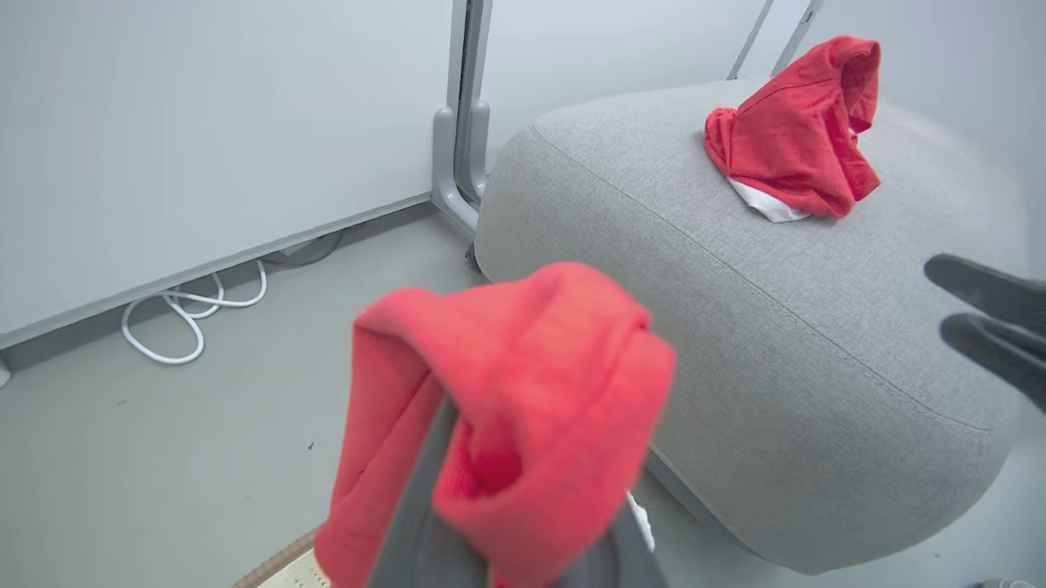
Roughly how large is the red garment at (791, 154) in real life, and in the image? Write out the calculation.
Actual size ≈ 12.5 cm
Edge pixels: (791, 207), (792, 63)
Size in pixels = √((792 − 791)² + (207 − 63)²) = 144 px
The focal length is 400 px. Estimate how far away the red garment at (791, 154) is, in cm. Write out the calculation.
Distance from the camera = focal length × actual size ÷ size in pixels = 400 × 12.5 ÷ 144 = 34.7 cm
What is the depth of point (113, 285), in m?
0.492
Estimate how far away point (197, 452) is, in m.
0.462
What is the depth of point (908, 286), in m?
0.316
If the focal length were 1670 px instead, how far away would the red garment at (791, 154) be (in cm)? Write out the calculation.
Distance from the camera = focal length × actual size ÷ size in pixels = 1670 × 12.5 ÷ 144 = 145.0 cm
